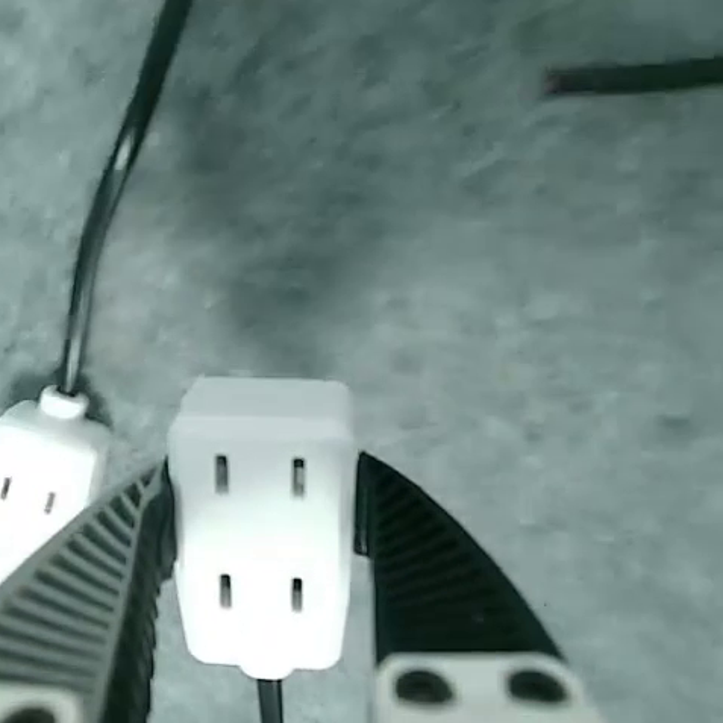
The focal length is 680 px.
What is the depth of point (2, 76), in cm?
15.7
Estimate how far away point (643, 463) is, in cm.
18.7
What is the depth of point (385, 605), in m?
0.090
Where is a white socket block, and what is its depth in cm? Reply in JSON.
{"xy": [275, 476], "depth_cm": 11.2}
